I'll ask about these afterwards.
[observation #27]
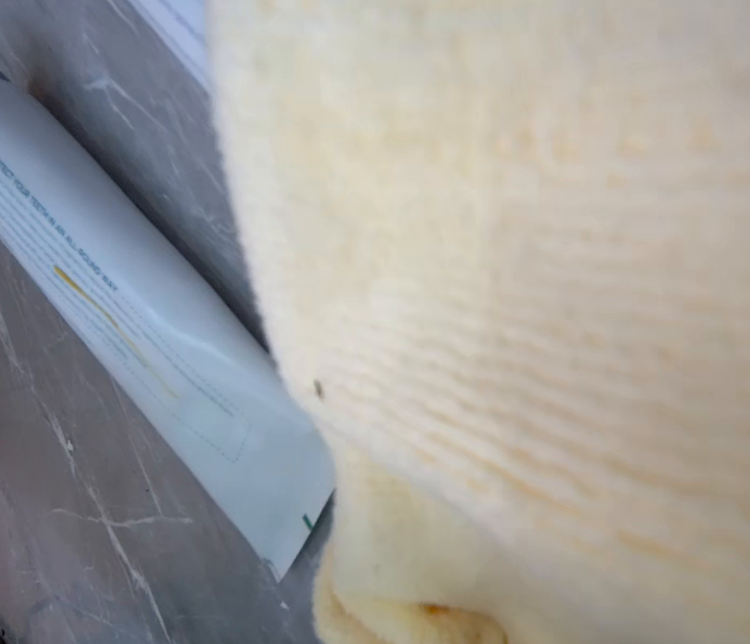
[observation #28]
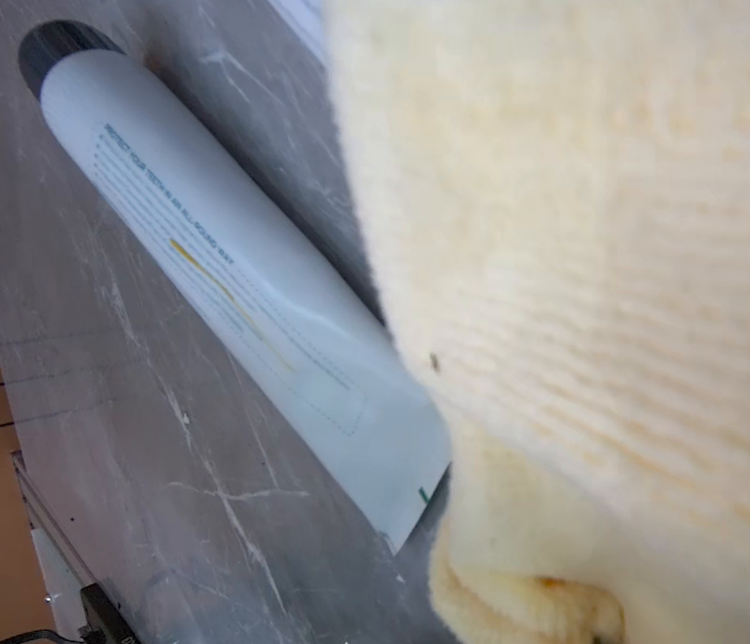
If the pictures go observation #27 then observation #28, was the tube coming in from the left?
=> Yes.
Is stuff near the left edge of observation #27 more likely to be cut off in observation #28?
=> No.
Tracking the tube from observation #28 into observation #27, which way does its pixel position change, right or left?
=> Left.
